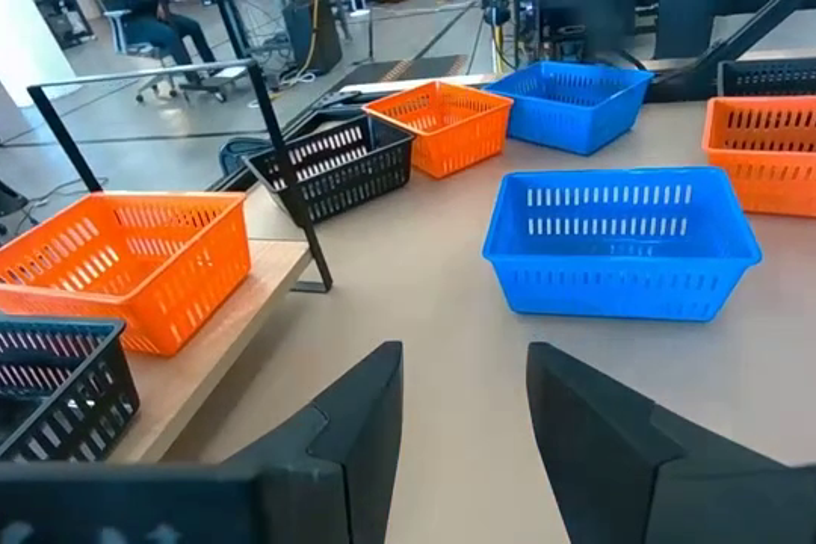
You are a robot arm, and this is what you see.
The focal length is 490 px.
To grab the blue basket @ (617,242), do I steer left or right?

Right.

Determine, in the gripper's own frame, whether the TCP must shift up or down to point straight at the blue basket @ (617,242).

Down.

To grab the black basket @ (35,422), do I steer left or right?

Left.

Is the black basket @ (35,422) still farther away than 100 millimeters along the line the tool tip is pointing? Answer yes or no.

No.

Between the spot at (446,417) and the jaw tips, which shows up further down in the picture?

The spot at (446,417).

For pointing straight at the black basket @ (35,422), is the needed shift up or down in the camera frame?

Down.

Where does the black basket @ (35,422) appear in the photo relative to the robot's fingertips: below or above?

Below.

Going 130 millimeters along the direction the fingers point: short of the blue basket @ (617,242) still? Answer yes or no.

Yes.

